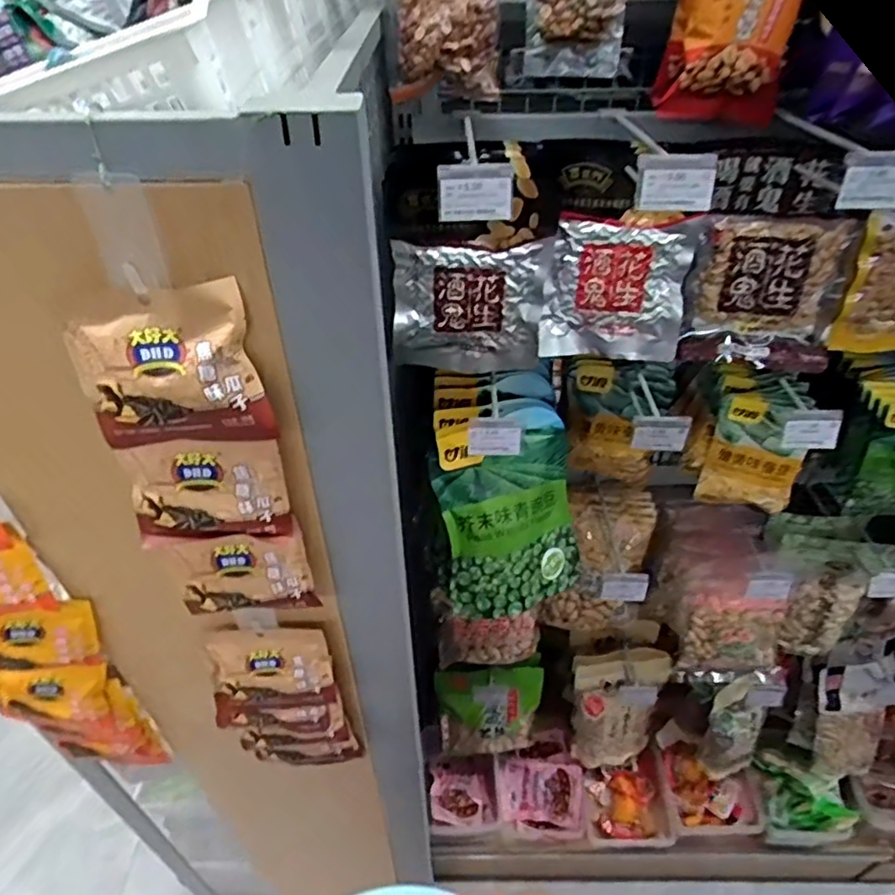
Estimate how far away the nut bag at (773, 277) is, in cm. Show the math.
Edges: (689, 277), (840, 277)
Physical size ~ 16.4 cm
Size in pixels = 840 - 689 = 151 px
Focal length ~ 630 px
Distance from the camera = focal length * physical size / size in pixels = 630 * 16.4 / 151 = 68.4 cm
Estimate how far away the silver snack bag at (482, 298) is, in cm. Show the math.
Edges: (394, 303), (543, 303)
Physical size ~ 15.8 cm
Size in pixels = 543 - 394 = 149 px
Distance from the camera = focal length * physical size / size in pixels = 630 * 15.8 / 149 = 66.8 cm
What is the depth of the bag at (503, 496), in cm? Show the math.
Edges: (499, 402), (529, 610)
Physical size ~ 25.2 cm
Size in pixels = sqrt((529 - 499)**2 + (610 - 402)**2) = 210 px
Distance from the camera = focal length * physical size / size in pixels = 630 * 25.2 / 210 = 75.6 cm
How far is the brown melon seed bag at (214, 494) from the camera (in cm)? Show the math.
Edges: (131, 492), (288, 486)
Physical size ~ 11.2 cm
Size in pixels = sqrt((288 - 131)**2 + (492 - 486)**2) = 157 px
Distance from the camera = focal length * physical size / size in pixels = 630 * 11.2 / 157 = 44.9 cm
